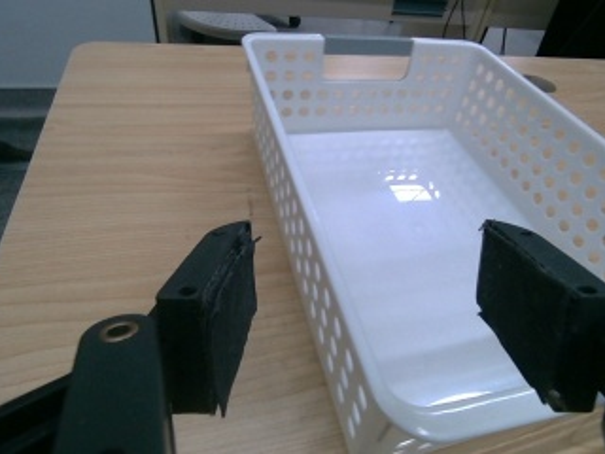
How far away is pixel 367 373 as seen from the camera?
0.419 feet

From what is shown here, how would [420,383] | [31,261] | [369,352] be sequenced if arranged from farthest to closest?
[31,261] → [420,383] → [369,352]

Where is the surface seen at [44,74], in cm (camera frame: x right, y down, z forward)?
(-77.5, -45.9, 127.4)

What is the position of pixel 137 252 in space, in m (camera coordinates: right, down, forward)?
(-0.101, 0.016, 0.257)

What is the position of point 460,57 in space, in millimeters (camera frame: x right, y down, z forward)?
(140, -150, 354)

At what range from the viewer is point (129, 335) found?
66mm

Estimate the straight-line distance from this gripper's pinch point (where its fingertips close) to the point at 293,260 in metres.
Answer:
0.126

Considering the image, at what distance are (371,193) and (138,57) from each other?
300 mm

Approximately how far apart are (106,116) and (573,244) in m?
0.380

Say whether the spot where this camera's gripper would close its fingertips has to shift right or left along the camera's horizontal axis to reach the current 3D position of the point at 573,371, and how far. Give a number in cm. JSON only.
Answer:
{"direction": "right", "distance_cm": 3.2}

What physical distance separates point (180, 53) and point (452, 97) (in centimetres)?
29.6

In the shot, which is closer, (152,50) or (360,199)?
(360,199)

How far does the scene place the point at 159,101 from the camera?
0.386 metres

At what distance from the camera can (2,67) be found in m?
1.229

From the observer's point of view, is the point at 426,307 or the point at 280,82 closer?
the point at 426,307

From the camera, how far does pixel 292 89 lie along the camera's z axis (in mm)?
338

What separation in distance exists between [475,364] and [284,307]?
11.1 centimetres

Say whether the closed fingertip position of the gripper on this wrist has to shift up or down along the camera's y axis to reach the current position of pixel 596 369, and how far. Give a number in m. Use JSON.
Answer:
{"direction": "down", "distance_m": 0.017}

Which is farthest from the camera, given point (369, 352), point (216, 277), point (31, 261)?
point (31, 261)

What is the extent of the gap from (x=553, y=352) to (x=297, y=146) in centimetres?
30.1

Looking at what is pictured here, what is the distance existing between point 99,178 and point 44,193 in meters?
0.035

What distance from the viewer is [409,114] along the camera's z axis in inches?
14.98

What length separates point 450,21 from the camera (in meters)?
1.527

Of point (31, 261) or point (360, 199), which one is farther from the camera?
point (360, 199)

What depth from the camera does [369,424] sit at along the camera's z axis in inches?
5.55

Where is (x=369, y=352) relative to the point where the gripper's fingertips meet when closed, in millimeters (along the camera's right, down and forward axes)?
(6, 33, 19)

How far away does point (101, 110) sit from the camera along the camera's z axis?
364 mm
